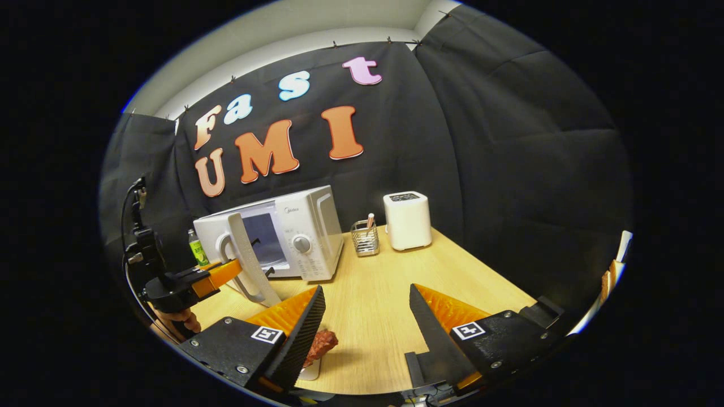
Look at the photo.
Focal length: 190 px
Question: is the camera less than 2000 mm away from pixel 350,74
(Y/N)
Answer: Y.

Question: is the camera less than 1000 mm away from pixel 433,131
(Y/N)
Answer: Y.

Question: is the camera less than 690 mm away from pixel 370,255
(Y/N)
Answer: Y.

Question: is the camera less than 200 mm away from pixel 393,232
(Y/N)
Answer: N.

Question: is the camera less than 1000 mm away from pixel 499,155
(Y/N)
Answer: Y.

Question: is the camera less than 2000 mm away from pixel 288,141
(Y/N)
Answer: Y.

